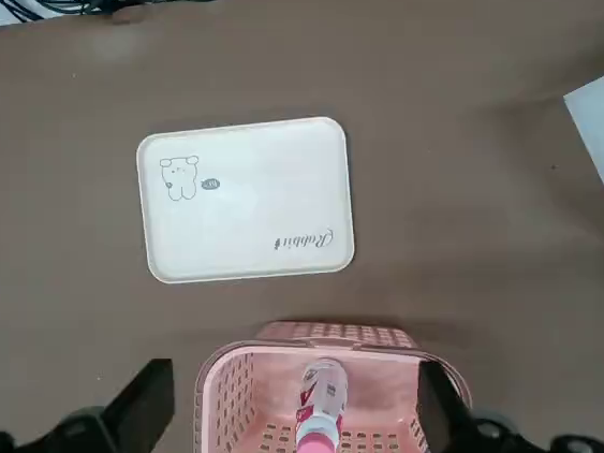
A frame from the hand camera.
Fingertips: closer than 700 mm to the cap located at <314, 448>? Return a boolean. True
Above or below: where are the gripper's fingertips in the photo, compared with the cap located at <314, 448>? Above.
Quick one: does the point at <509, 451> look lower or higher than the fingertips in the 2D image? Lower.
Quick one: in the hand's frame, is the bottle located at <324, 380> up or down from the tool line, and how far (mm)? Down: 188 mm.
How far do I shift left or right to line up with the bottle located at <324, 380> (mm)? Right: 7 mm.
